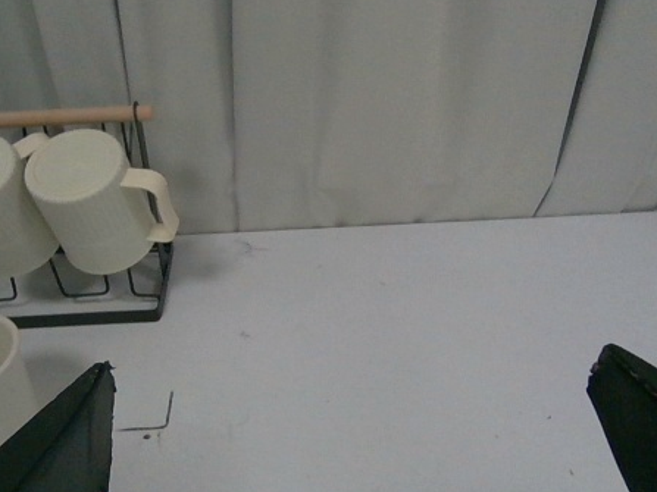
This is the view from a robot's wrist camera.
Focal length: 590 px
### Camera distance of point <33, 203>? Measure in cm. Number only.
43.7

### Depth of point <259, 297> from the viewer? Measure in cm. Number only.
54.7

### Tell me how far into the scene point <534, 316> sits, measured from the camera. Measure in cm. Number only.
53.4

